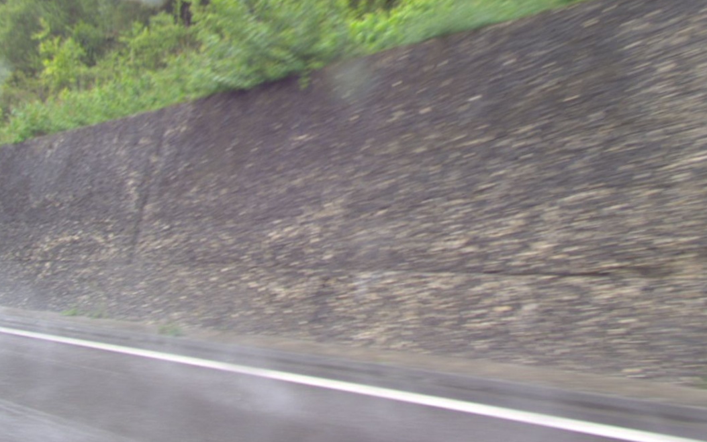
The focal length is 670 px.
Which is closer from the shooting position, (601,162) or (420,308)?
(601,162)

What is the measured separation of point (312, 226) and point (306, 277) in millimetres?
742

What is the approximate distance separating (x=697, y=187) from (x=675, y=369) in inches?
67.4

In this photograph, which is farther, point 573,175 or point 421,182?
point 421,182

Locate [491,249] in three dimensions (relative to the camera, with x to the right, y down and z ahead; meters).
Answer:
(1.57, 0.32, 7.80)

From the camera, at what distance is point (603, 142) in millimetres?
7416

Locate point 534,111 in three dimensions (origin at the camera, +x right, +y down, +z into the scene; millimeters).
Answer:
(2094, -1238, 8016)

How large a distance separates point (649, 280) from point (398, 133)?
370 centimetres

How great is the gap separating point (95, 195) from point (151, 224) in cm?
238

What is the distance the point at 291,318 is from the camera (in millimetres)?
9363

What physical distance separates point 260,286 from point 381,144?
2684 millimetres

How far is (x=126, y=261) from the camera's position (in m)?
12.3

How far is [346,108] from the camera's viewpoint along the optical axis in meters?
9.88

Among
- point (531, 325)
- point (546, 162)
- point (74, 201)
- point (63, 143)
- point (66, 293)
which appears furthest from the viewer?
point (63, 143)

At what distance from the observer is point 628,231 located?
7066 mm

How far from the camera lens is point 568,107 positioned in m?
7.71

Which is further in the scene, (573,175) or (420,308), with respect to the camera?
(420,308)

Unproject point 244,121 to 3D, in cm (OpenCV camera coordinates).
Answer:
(-185, -162, 1125)

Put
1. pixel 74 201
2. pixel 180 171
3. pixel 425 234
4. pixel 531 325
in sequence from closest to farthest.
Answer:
pixel 531 325 < pixel 425 234 < pixel 180 171 < pixel 74 201

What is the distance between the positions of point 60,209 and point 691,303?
12.5 m

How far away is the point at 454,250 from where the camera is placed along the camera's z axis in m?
8.18

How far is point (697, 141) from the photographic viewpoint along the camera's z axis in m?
6.93

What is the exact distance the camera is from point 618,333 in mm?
6749
